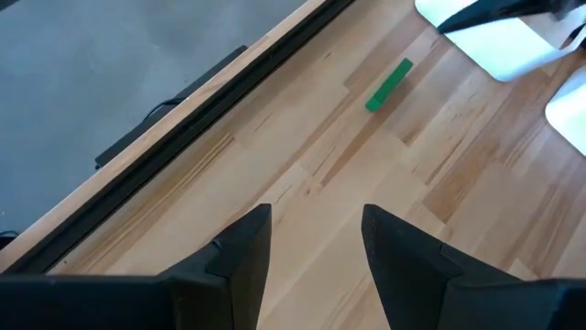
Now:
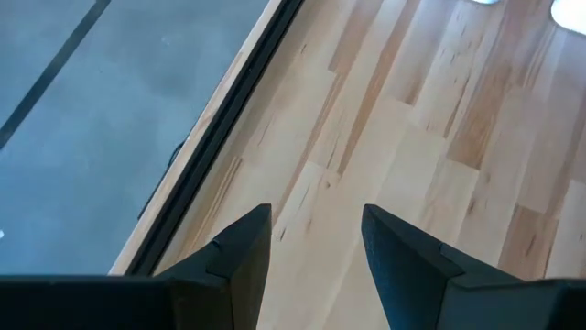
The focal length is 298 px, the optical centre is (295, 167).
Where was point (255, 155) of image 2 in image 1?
[248, 138]
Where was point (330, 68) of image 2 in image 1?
[345, 83]
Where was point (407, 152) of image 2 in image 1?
[389, 186]
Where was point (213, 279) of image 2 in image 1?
on the gripper
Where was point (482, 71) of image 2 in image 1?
[476, 137]
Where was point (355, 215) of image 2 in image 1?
[324, 228]
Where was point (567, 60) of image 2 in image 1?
[544, 155]
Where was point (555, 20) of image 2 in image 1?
[546, 117]
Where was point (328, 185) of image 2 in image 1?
[308, 192]
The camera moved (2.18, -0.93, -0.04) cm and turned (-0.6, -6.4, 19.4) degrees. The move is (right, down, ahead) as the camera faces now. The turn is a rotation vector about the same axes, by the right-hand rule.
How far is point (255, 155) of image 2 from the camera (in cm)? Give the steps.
Same point in image 1: (248, 138)
Lens distortion: small
With the camera's turn undone = (248, 138) rotated by (0.6, 6.4, -19.4) degrees = (274, 147)
Parallax in x = 274 - 255 = 19 px
Pixels from centre = 274 - 295 = -21 px
Depth = (focal length * move right - pixels from centre * move ahead) / parallax = (298 * 2.18 - (-21) * (-0.04)) / 19 = (649.64 - 0.84) / 19 = 648.8 / 19 = 34.1 cm
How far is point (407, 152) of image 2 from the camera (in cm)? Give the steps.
Same point in image 1: (389, 186)
Lens distortion: small
With the camera's turn undone = (389, 186) rotated by (0.6, 6.4, -19.4) degrees = (427, 144)
Parallax in x = 427 - 407 = 20 px
Pixels from centre = 427 - 295 = 132 px
Depth = (focal length * move right - pixels from centre * move ahead) / parallax = (298 * 2.18 - 132 * (-0.04)) / 20 = (649.64 - (-5.28)) / 20 = 654.92 / 20 = 32.7 cm
